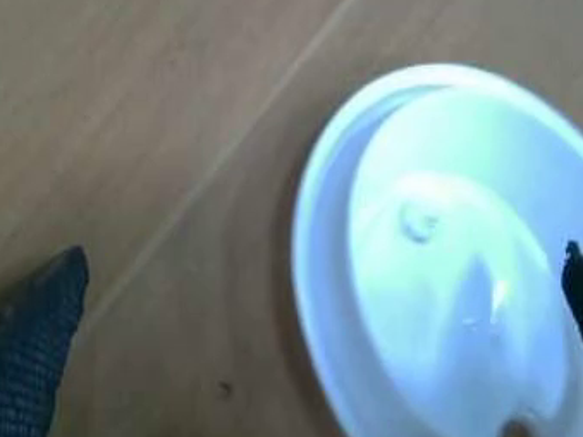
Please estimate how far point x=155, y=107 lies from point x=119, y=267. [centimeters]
3.8 cm
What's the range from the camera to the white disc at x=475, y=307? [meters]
0.155 m
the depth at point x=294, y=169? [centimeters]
16.1 cm
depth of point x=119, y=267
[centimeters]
13.9 cm
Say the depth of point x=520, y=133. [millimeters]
163 mm
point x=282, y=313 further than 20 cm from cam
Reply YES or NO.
NO
